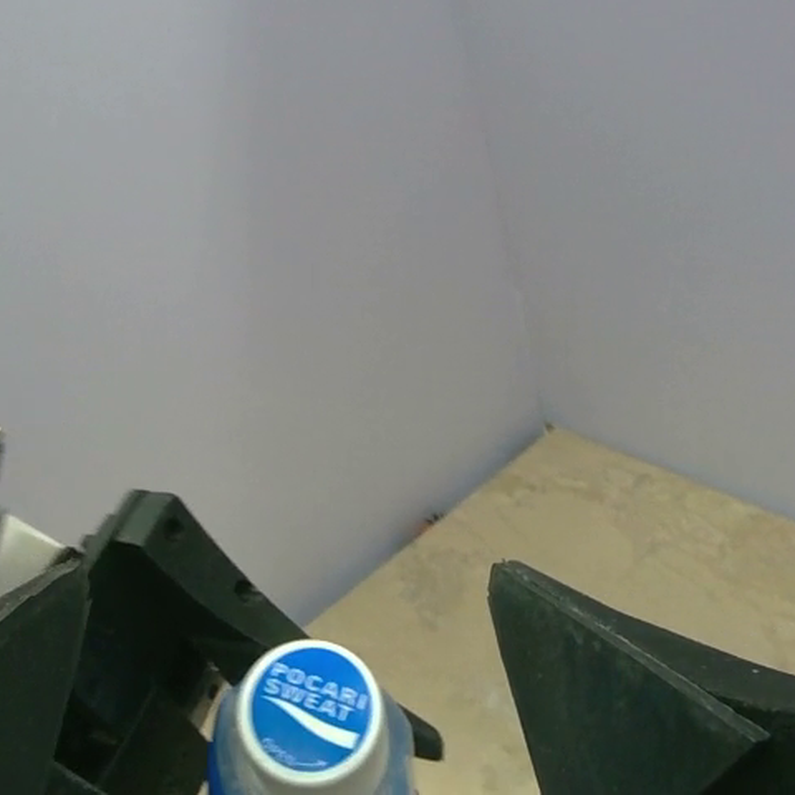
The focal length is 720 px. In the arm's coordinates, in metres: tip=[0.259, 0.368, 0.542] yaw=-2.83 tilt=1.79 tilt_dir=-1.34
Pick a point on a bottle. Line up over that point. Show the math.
Bottle: pixel (313, 736)
Going straight down, the gripper lands at: (373, 757)
Error right in the picture ~ -0.013 m
Error up in the picture ~ 0.007 m
Picture right, in the arm's axes = (cos(yaw), sin(yaw)) = (cos(-2.83), sin(-2.83)) = (-0.952, -0.307)
Picture up, in the arm's axes = (-sin(yaw), cos(yaw)) = (0.307, -0.952)
Move = error right * picture right + error up * picture up = -0.013 * (-0.952, -0.307) + 0.007 * (0.307, -0.952) = (0.015, -0.003) m
Goal = tip + move = (0.259, 0.368) + (0.015, -0.003) = (0.274, 0.365) m
Distance to move = sqrt(0.015**2 + (-0.003)**2) = 0.015 m
Lined up already (within 0.02 m)? 0.015 < 0.02, so yes
